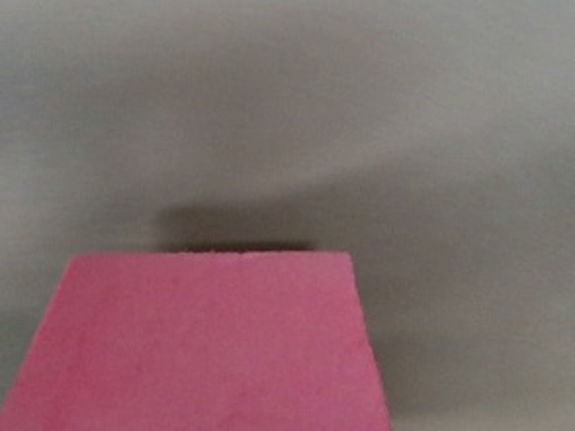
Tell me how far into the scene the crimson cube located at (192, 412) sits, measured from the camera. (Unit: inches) Around 4.7 inches.
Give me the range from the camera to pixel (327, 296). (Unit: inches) Around 5.8 inches.
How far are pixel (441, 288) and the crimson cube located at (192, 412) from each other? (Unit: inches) Around 3.4 inches.
